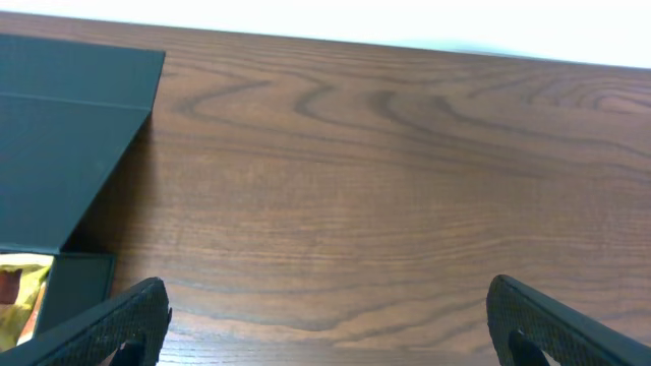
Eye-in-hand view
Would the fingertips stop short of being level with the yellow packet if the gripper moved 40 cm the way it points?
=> No
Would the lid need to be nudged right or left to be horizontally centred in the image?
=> Right
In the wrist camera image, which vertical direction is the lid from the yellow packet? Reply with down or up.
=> Up
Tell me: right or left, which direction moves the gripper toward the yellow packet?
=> Left
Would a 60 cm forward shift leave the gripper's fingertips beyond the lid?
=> Yes
